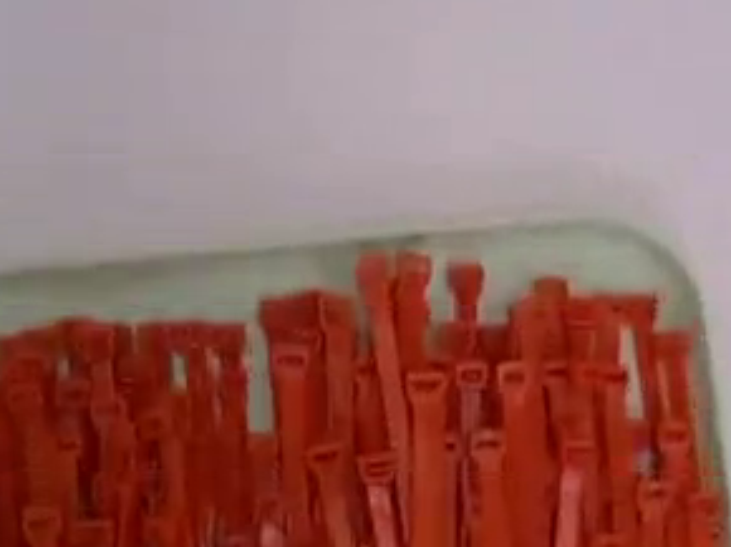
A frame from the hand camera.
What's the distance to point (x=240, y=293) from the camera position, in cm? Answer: Depth: 27.2 centimetres.
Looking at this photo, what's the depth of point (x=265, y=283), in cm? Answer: The camera is 27.3 centimetres from point (x=265, y=283).
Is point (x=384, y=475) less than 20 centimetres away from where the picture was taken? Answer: No
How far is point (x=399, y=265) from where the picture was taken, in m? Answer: Roughly 0.265 metres from the viewpoint.
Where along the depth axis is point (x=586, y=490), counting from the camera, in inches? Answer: That's 10.2 inches.
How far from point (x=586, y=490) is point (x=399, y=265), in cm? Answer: I'd say 7.8 centimetres.
